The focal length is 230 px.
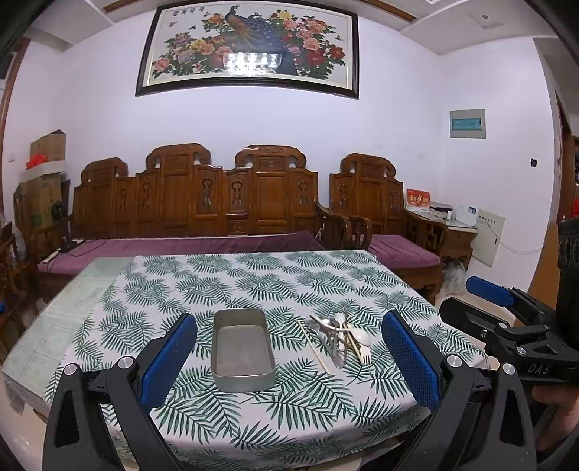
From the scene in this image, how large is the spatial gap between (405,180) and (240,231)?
152.5 cm

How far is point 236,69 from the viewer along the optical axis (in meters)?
1.38

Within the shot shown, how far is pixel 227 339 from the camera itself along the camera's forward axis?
48.9 cm

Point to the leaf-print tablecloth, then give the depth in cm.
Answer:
(253, 282), 76.2 cm

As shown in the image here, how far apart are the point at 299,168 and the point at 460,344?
151.4 centimetres

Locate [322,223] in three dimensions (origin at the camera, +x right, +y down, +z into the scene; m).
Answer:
(0.231, -0.085, 1.585)

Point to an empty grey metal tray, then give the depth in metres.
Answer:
(241,349), 0.461 metres

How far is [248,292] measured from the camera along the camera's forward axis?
70.3 centimetres

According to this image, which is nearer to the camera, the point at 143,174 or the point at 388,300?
the point at 388,300

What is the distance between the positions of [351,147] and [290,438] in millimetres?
1866

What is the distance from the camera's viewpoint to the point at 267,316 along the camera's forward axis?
592 mm

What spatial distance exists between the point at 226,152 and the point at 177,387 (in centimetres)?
155.3

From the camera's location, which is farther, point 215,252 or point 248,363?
point 215,252

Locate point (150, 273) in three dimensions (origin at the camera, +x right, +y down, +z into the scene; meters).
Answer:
(-0.542, 0.139, 0.761)

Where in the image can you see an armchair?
[386,219]

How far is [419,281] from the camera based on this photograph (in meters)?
1.29

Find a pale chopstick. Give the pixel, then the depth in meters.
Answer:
(313, 348), 0.479 meters

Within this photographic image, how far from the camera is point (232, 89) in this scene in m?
1.44

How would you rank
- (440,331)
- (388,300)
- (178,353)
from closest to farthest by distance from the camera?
(178,353)
(440,331)
(388,300)

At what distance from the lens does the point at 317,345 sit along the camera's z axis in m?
0.49

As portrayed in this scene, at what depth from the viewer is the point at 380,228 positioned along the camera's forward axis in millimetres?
1807
